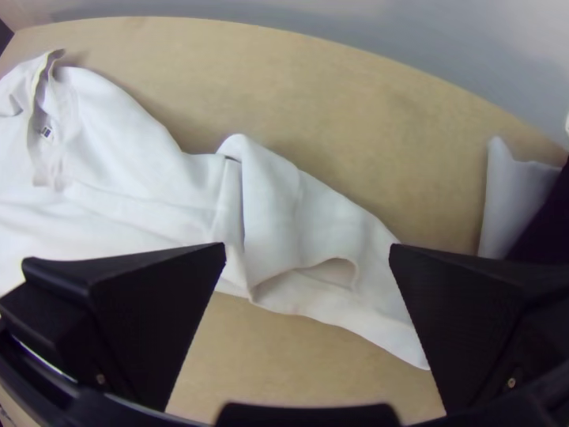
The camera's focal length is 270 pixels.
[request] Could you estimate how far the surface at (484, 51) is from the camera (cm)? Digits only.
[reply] 22.0
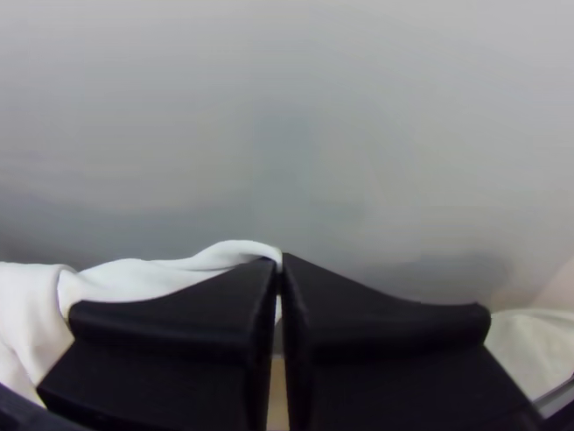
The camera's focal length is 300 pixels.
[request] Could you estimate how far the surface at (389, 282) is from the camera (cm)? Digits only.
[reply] 38.5
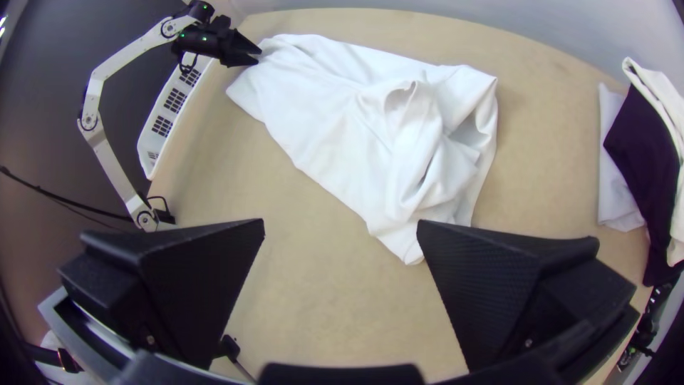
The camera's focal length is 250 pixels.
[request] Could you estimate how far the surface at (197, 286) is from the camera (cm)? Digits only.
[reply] 5.6
